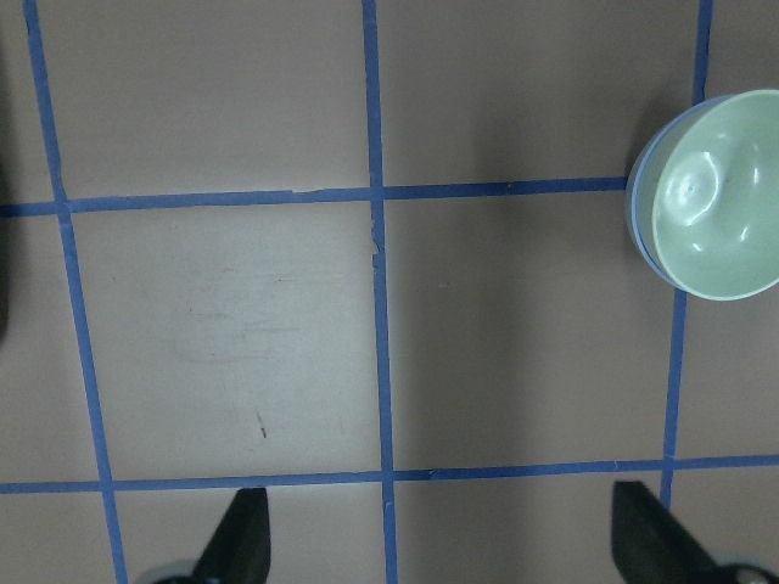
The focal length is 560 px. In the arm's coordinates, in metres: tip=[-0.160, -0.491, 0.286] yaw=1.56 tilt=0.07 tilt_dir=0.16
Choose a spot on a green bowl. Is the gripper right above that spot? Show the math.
Green bowl: at (718, 200)
Spot straight below the gripper: (406, 300)
Gap right in the image ≈ 0.236 m
Gap up in the image ≈ 0.075 m
Image right, in the arm's axes = (cos(yaw), sin(yaw)) = (cos(1.56), sin(1.56)) = (0.011, 1.000)
Image up, in the arm's axes = (-sin(yaw), cos(yaw)) = (-1.000, 0.011)
Move = gap right × image right + gap up × image up = 0.236 × (0.011, 1.000) + 0.075 × (-1.000, 0.011) = (-0.072, 0.237) m
New position = tip + move = (-0.160, -0.491) + (-0.072, 0.237) = (-0.232, -0.254) m
Distance to move = √((-0.072)² + 0.237²) = 0.248 m
Lined up (within 0.02 m)? 0.248 ≥ 0.02, so no
